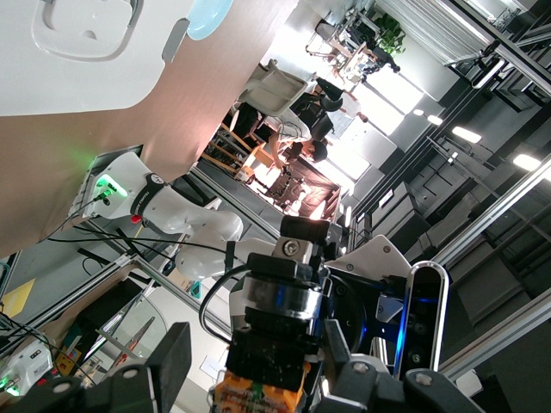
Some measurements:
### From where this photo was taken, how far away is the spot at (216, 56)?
~103.8 centimetres

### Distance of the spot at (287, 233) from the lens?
~22.0 centimetres

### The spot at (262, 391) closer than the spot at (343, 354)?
no

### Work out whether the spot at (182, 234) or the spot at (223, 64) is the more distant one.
the spot at (223, 64)

